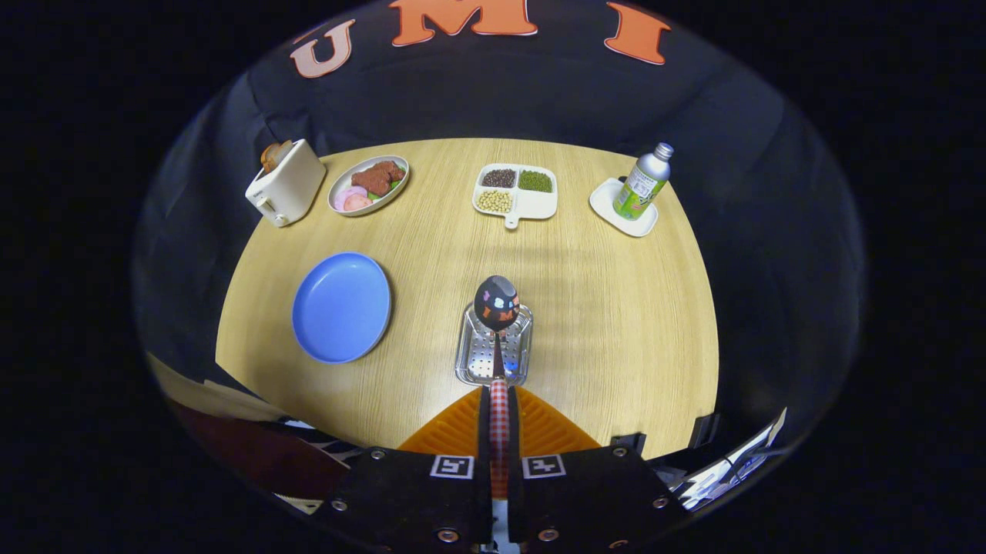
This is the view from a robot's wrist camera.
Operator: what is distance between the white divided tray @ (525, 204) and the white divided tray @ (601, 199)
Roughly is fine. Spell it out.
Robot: Sixteen centimetres
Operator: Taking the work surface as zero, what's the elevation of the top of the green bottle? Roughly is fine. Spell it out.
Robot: Nineteen centimetres
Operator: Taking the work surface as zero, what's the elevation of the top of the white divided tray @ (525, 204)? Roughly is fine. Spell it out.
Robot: Two centimetres
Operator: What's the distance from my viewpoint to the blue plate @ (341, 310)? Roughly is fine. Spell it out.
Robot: Thirty-six centimetres
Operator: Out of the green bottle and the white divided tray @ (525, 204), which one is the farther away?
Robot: The white divided tray
